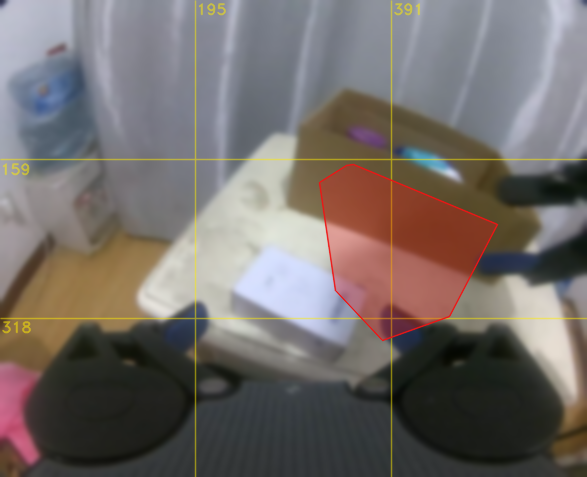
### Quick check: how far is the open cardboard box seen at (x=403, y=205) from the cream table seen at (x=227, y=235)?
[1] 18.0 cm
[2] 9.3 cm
[1] 18.0 cm

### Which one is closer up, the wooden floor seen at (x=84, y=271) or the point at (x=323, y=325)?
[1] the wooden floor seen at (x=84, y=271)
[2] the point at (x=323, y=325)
[2] the point at (x=323, y=325)

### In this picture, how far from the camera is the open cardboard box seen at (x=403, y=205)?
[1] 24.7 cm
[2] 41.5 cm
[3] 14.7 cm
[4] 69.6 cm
[1] 24.7 cm

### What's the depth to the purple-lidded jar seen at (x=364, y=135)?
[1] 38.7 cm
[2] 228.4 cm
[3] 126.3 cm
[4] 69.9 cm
[1] 38.7 cm

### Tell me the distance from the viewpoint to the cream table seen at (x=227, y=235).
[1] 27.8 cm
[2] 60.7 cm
[1] 27.8 cm

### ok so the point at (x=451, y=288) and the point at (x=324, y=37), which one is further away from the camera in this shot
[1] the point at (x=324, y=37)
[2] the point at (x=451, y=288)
[1] the point at (x=324, y=37)

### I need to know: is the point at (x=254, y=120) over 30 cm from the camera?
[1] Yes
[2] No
[1] Yes

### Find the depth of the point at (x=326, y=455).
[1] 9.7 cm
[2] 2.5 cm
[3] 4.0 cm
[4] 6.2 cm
[3] 4.0 cm

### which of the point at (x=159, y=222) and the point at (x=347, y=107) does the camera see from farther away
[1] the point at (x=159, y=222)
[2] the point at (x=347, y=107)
[1] the point at (x=159, y=222)

